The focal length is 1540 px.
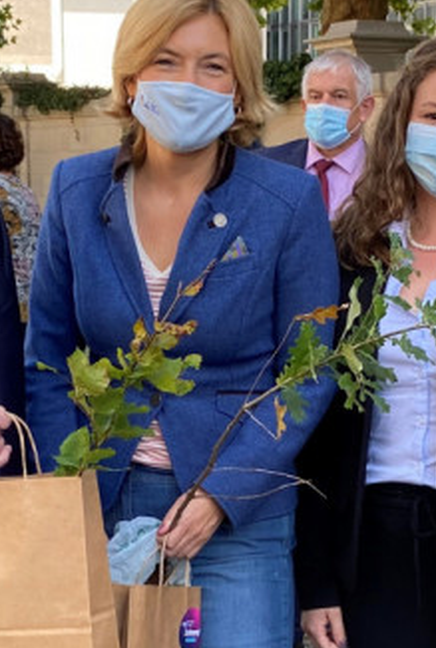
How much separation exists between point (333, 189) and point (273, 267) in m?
3.01

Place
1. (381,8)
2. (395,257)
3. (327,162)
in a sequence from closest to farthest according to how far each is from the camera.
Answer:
(395,257)
(327,162)
(381,8)

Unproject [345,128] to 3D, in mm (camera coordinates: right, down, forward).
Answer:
(468, -717, 5855)

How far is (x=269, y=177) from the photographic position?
2987 mm

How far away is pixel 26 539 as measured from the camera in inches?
97.4

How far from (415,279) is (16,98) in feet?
89.0

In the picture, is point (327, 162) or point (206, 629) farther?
point (327, 162)

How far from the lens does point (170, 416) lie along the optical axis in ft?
9.32

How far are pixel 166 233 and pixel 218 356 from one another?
0.27 m

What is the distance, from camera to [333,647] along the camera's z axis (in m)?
3.16

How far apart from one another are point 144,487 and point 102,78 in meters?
44.5

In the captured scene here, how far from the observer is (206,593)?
2851 millimetres

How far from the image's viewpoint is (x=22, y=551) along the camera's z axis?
2.48 metres

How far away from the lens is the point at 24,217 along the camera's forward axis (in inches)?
293

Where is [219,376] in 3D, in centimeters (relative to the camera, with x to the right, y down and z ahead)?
(0, 10, 289)

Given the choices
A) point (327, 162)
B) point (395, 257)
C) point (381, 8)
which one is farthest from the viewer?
point (381, 8)

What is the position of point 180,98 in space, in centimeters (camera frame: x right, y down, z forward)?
(-7, -41, 288)

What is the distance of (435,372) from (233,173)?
0.54 meters

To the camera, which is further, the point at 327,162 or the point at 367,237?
the point at 327,162

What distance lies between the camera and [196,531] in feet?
9.05

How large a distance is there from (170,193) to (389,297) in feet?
1.62

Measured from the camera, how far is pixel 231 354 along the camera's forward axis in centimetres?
289
